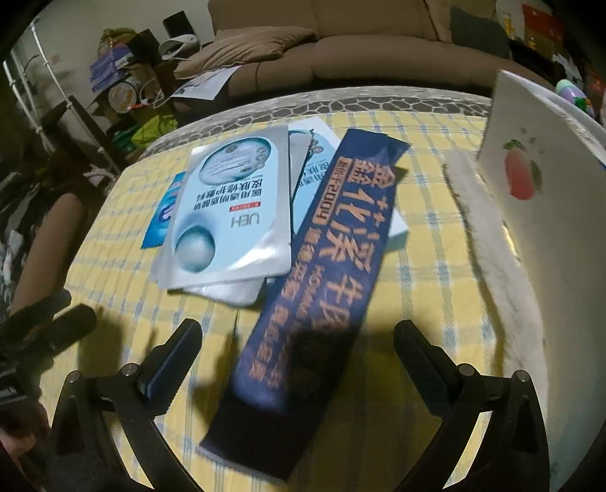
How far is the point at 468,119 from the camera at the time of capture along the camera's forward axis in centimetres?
22.4

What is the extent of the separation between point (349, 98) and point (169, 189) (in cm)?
29.8

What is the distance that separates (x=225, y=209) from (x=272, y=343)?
10.6cm

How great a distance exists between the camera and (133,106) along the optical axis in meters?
0.834

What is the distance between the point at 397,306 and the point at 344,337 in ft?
0.144

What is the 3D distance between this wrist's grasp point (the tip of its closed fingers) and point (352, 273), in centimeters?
3.8

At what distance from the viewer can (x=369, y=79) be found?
62.6 cm

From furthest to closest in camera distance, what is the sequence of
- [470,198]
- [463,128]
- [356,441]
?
[463,128] → [470,198] → [356,441]

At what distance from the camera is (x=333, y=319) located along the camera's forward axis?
12.2 centimetres

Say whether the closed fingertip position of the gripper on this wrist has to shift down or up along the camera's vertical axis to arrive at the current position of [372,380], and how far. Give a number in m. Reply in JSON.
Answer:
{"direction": "down", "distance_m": 0.039}

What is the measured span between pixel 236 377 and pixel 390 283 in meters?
0.113

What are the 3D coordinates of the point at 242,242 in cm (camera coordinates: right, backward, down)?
(-3.7, -15.5, -0.6)

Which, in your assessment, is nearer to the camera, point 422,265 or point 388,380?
point 388,380

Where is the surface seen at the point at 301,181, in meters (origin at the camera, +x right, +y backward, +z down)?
(0.003, -0.183, -0.056)

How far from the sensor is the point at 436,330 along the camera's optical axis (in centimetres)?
12.0

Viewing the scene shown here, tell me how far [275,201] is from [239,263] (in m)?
0.052

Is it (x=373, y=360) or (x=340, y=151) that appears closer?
(x=373, y=360)

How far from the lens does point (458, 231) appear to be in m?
0.150

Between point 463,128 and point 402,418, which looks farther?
point 463,128

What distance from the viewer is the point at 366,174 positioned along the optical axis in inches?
5.93

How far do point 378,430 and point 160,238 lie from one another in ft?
0.828

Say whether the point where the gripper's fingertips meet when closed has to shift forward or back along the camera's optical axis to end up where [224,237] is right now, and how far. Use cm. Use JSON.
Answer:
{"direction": "forward", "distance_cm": 3.1}

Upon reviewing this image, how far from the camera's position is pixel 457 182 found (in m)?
0.159

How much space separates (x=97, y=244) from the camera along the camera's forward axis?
0.853ft

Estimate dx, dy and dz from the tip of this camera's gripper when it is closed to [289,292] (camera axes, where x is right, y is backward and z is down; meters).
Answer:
(-0.006, -0.002, -0.013)

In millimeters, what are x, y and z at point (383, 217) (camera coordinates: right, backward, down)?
(53, -135, -20)

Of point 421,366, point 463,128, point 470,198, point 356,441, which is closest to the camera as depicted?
point 421,366
